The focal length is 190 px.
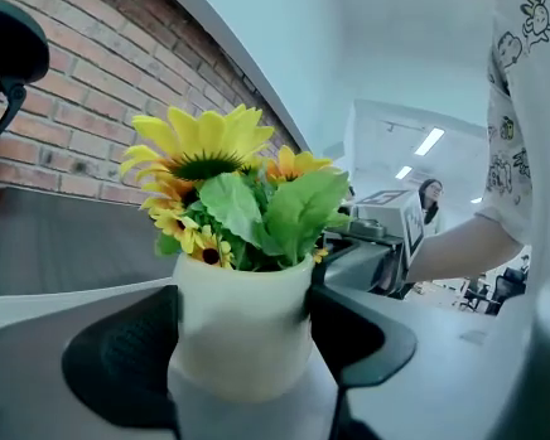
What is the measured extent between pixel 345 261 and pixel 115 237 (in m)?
0.404

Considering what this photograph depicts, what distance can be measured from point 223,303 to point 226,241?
0.083 feet

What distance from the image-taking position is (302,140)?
135.2 cm

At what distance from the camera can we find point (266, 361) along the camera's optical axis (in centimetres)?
8.1

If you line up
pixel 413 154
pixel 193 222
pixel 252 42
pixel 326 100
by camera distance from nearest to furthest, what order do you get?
pixel 193 222 → pixel 252 42 → pixel 326 100 → pixel 413 154

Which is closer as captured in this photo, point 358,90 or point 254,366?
point 254,366

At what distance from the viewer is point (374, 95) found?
1.531 meters

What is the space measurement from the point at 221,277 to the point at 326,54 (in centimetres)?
172.2

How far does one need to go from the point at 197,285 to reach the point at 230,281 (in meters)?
0.016

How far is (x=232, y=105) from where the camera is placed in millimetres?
747

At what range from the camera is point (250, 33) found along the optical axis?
49.5cm

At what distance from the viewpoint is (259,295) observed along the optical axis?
7.3 cm

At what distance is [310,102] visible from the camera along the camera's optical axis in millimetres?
1191

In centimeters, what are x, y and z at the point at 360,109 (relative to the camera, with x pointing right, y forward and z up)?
(93.2, 177.2, 113.6)

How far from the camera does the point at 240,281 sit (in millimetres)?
71

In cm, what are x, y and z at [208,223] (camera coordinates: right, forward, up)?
(-2.8, 7.8, -0.2)

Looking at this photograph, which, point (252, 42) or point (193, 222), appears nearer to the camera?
point (193, 222)
